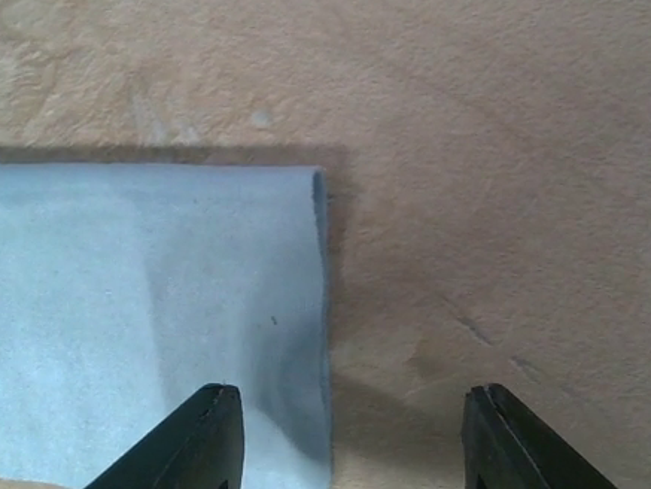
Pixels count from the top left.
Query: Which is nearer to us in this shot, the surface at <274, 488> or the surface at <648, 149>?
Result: the surface at <648, 149>
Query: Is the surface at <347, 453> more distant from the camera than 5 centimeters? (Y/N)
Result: Y
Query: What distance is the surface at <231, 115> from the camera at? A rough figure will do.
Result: 10 centimeters
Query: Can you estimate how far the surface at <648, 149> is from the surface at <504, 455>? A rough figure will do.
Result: 5 centimeters
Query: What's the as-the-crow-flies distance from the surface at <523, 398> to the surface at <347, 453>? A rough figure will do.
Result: 3 centimeters
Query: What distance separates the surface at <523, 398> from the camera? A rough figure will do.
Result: 10 centimeters
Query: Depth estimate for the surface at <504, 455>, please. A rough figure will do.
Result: 8 centimeters
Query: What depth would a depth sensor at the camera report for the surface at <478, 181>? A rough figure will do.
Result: 9 centimeters
